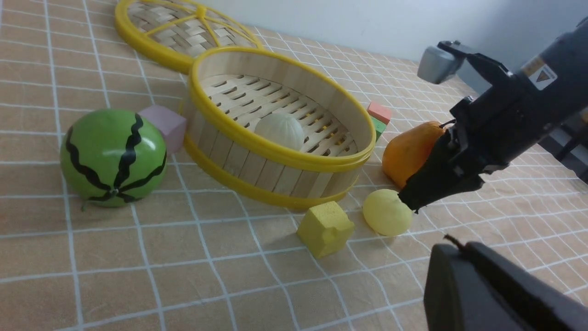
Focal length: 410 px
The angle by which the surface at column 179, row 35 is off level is 24°.
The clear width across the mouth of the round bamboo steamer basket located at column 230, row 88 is 8.5 inches.
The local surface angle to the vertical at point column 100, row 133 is 58°.
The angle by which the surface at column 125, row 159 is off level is 48°.
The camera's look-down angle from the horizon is 33°.
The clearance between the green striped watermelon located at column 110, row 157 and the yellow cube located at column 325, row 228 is 5.1 inches.
